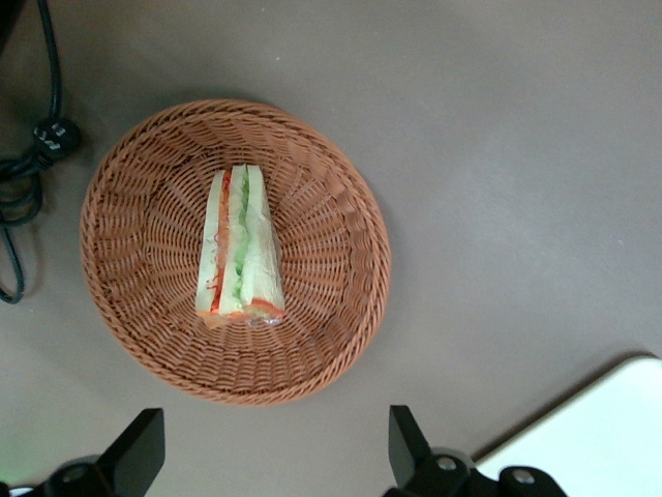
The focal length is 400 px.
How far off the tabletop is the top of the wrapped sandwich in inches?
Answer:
5.2
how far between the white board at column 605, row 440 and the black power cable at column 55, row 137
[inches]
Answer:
25.5
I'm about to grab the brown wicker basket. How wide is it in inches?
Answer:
11.4
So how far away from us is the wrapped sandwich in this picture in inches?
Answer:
12.1
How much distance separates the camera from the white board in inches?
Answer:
17.2
